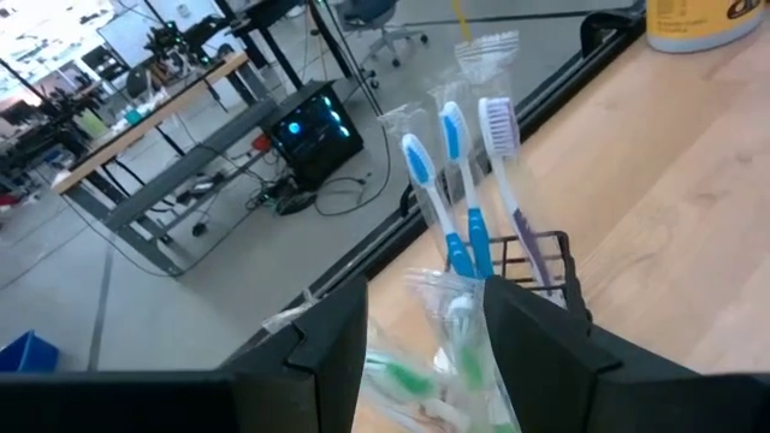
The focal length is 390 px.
How far does the white toothbrush at (496,107) sit to either side of the jaws? Roughly is fine. Don't use digits.
Answer: Right by four centimetres.
Vertically, in the tool's frame, how far is it from the tool tip's line to the white toothbrush at (496,107)? Roughly is fine. Don't use digits.
Answer: Up by four centimetres.
How far forward is the white toothbrush at (496,107), measured from the fingertips along where the gripper points? Roughly is fine. Don't use digits.
Answer: Nine centimetres.
